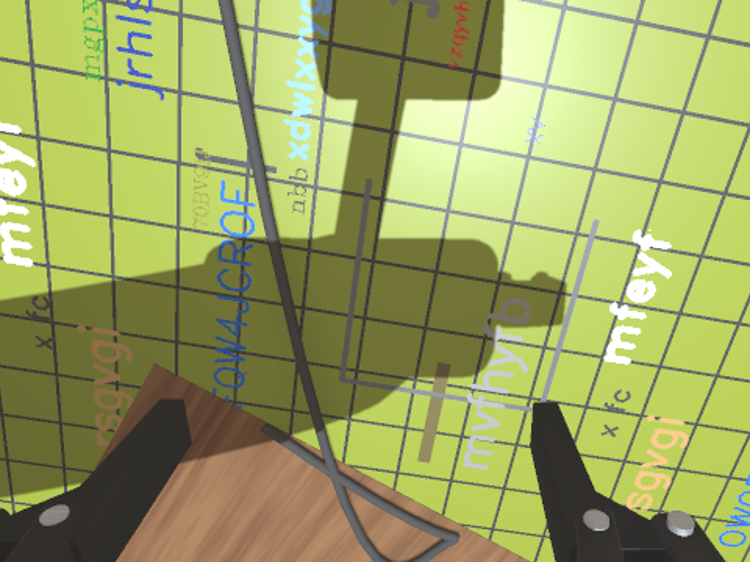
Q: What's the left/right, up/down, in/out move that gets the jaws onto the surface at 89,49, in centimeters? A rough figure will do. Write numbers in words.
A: Eleven centimetres left, nine centimetres up, ten centimetres forward.
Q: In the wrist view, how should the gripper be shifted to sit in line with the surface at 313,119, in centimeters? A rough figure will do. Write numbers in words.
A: Three centimetres left, six centimetres up.
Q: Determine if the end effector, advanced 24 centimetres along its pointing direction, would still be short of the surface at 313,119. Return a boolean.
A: False
